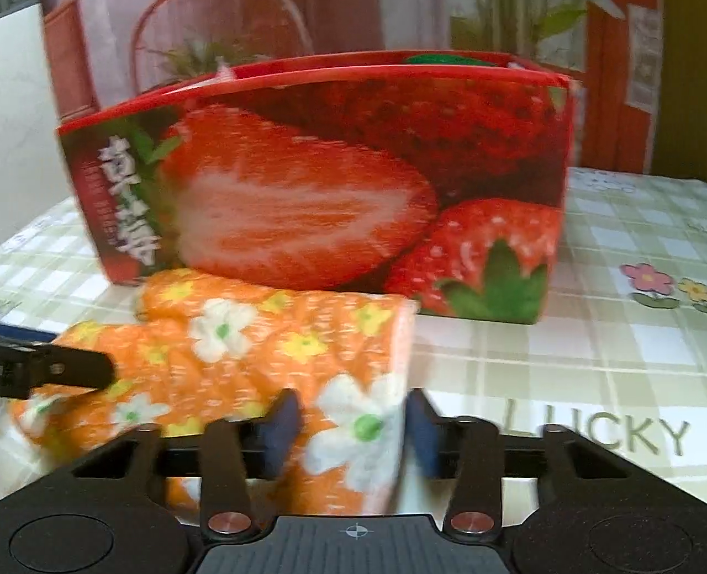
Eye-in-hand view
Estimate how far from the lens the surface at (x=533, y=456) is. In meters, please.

0.077

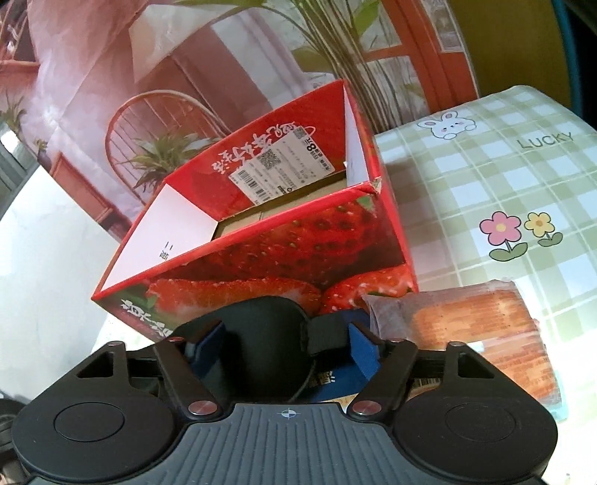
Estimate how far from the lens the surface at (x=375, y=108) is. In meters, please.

0.447

